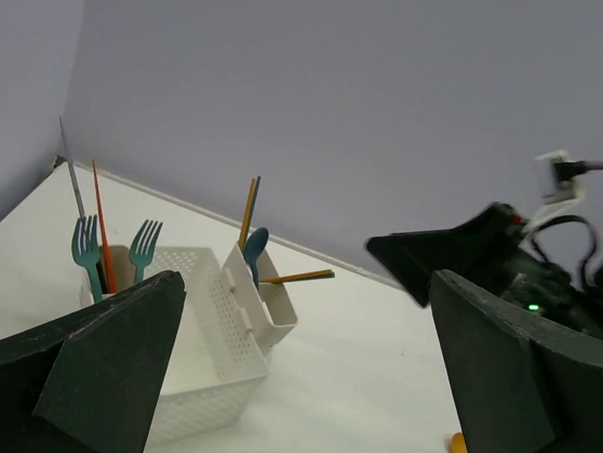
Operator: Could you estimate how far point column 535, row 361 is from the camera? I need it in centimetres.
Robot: 7.4 centimetres
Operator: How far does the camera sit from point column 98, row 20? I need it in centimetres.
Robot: 62.9 centimetres
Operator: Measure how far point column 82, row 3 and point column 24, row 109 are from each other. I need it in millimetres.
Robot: 176 millimetres
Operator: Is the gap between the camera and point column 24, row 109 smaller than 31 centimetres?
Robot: no
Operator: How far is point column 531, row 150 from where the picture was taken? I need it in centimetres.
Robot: 75.0 centimetres
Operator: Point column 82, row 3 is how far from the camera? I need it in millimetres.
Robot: 615 millimetres
